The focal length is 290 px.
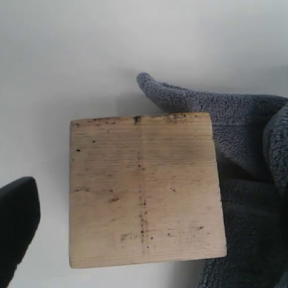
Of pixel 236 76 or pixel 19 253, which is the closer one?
pixel 19 253

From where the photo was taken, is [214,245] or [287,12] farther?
[287,12]

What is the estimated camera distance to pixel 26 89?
0.805ft

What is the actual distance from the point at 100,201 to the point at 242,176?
0.116m

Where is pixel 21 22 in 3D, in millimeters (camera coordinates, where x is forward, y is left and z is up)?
(257, 105, 105)

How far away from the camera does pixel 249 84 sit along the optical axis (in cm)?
25.0

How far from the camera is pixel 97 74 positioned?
249 mm

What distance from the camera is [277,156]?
178 mm

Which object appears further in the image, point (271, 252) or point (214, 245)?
point (271, 252)

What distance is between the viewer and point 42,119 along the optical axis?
241mm

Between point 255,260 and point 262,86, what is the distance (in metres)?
0.142

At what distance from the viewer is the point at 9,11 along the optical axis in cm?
25.9

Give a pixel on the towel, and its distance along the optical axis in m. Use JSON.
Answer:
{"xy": [254, 137], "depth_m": 0.201}

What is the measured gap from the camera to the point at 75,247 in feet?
0.493

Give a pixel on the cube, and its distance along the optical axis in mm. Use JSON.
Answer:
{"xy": [144, 189], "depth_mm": 156}

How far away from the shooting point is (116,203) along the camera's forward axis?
6.09 inches

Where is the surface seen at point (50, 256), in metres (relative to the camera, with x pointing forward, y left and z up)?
(0.221, 0.067, -0.081)

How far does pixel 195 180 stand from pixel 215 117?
0.193 feet

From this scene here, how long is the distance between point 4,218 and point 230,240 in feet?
0.463
